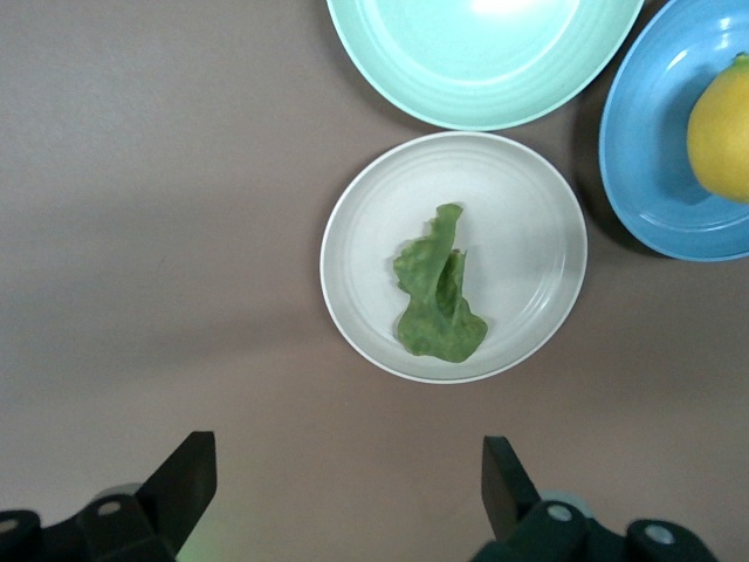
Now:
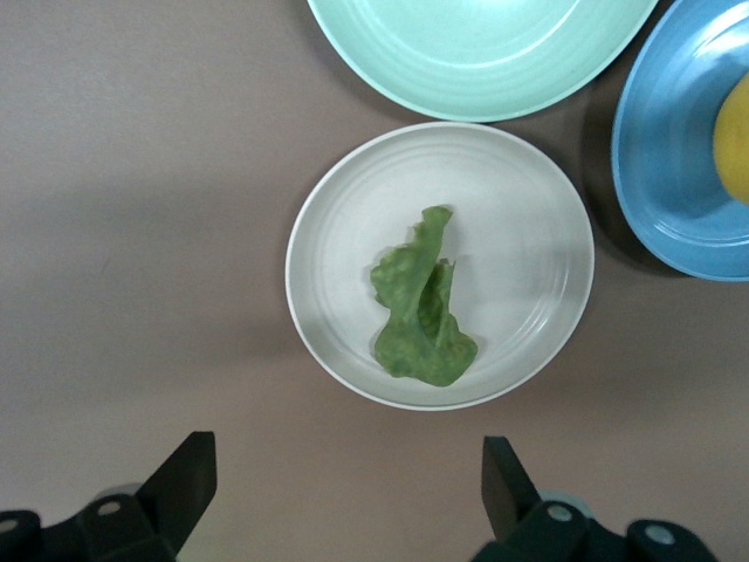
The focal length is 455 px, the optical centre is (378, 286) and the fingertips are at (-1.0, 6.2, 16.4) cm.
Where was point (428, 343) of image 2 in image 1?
[445, 322]
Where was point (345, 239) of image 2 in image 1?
[370, 234]
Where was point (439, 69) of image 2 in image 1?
[449, 86]
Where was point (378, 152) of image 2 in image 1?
[398, 159]
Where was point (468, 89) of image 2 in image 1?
[474, 103]
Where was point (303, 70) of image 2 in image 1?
[332, 90]
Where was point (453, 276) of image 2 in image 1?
[465, 264]
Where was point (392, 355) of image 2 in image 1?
[413, 334]
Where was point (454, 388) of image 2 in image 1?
[468, 363]
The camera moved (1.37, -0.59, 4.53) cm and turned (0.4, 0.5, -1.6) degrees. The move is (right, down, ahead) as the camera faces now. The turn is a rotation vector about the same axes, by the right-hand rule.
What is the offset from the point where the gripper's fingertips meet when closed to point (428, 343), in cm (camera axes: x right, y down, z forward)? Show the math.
In image 1: (445, 322)
Lens distortion: small
Corrected for the turn = (445, 322) rotated by (-0.4, -0.5, 1.6) degrees = (440, 327)
Parallax in y = 327 - 343 = -16 px
Pixels from centre = 327 - 286 = 41 px
Depth = (focal length * move down - pixels from centre * move ahead) / parallax = (455 * (-0.59) - 41 * 4.53) / (-16) = (-268.45 - 185.73) / (-16) = -454.18 / (-16) = 28.4 cm
Right of the camera = (x - centre x) * depth / focal length = (428 - 378) * 28.4 / 455 = 3.1 cm
Down from the camera = (y - centre y) * depth / focal length = (343 - 286) * 28.4 / 455 = 3.6 cm
From the fingertips = (right, down, depth) - fingertips = (3.1, 3.6, 28.4) - (-1.0, 6.2, 16.4) = (4.1, -2.6, 12.0) cm
Between the fingers? no
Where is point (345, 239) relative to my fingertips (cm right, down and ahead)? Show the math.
In image 1: (370, 234)
Lens distortion: small
Corrected for the turn = (370, 234) rotated by (-0.4, -0.5, 1.6) degrees = (367, 237)
Parallax in x = 367 - 345 = 22 px
Pixels from centre = 367 - 378 = -11 px
Depth = (focal length * move right - pixels from centre * move ahead) / parallax = (455 * 1.37 - (-11) * 4.53) / 22 = (623.35 - (-49.83)) / 22 = 673.18 / 22 = 30.6 cm
Right of the camera = (x - centre x) * depth / focal length = (345 - 378) * 30.6 / 455 = -2.2 cm
Down from the camera = (y - centre y) * depth / focal length = (239 - 286) * 30.6 / 455 = -3.2 cm
From the fingertips = (right, down, depth) - fingertips = (-2.2, -3.2, 30.6) - (-1.0, 6.2, 16.4) = (-1.2, -9.4, 14.2) cm
Between the fingers? no
